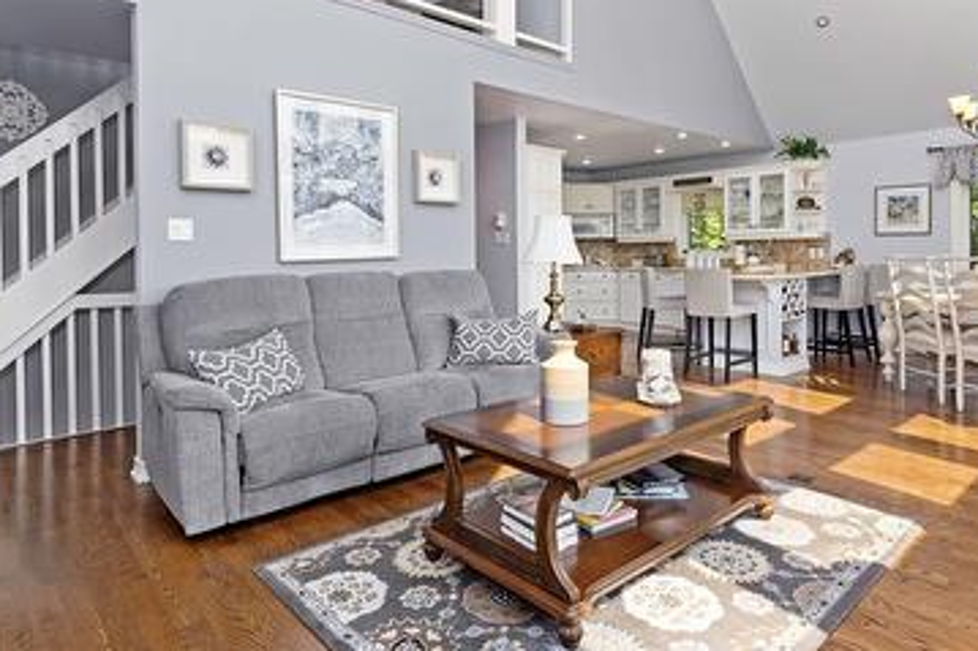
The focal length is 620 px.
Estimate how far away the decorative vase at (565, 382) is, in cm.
218.2
